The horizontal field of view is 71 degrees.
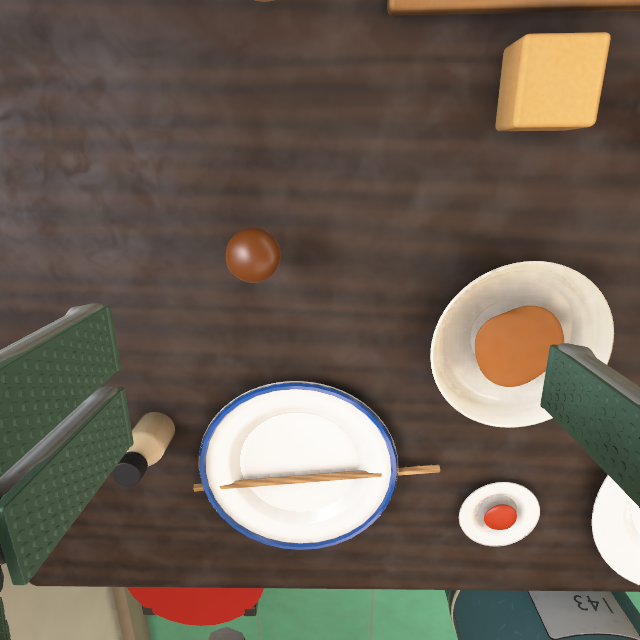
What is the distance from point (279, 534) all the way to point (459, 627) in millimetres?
418

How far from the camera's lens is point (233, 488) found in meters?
0.55

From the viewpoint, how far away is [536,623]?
2.081ft

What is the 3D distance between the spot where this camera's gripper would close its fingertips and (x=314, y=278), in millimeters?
308

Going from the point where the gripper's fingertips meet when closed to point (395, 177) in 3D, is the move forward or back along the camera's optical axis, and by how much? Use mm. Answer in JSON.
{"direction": "forward", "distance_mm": 266}

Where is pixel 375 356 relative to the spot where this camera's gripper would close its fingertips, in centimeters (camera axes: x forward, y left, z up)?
(33.0, -5.8, -1.9)

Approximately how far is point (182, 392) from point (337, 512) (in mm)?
245

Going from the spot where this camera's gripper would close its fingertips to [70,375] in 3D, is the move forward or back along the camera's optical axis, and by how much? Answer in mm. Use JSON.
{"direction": "back", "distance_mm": 33}

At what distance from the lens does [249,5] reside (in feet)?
1.29

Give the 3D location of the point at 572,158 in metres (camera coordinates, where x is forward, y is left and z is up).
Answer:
(0.431, -0.244, 0.156)

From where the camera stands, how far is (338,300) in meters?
0.48

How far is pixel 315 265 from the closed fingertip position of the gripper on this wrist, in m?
0.31

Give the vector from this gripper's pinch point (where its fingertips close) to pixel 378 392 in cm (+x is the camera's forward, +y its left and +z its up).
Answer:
(34.5, -6.3, -6.2)

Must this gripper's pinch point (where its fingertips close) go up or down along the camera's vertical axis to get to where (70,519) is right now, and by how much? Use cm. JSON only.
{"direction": "down", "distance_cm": 4.1}

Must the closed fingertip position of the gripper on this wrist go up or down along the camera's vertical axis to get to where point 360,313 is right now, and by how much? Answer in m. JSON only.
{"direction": "up", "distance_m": 0.029}

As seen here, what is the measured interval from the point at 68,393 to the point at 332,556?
558mm

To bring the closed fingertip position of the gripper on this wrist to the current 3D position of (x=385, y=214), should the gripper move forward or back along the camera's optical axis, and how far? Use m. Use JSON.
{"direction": "forward", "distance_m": 0.278}

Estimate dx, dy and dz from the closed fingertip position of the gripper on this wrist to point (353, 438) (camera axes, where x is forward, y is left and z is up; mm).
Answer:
(355, -35, -119)

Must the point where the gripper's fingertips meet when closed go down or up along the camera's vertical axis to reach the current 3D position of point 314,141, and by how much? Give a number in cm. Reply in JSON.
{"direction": "up", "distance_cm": 19.5}

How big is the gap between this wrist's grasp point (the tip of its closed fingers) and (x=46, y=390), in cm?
9.5
